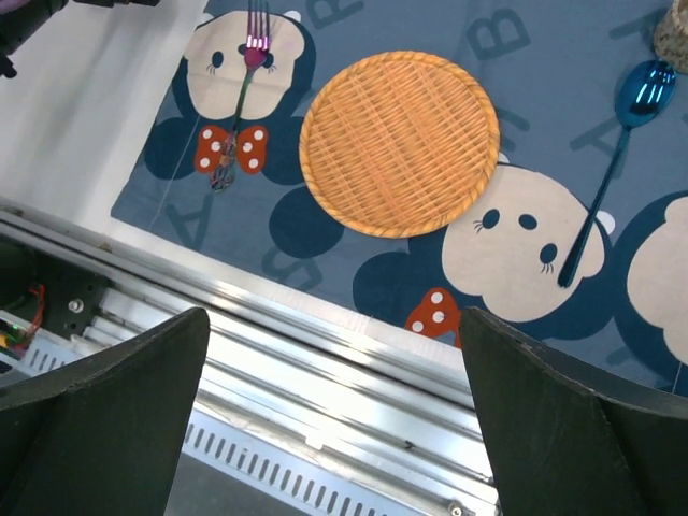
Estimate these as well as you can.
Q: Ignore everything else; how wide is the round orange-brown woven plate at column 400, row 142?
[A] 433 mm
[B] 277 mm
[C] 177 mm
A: [C]
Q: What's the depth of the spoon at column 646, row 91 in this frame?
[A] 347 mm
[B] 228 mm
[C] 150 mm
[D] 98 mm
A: [A]
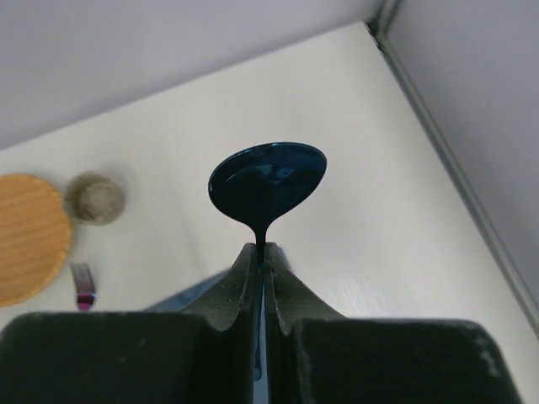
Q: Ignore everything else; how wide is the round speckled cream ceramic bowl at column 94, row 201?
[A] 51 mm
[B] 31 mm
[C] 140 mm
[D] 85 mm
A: [D]
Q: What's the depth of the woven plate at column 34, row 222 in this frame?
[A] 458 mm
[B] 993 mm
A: [A]
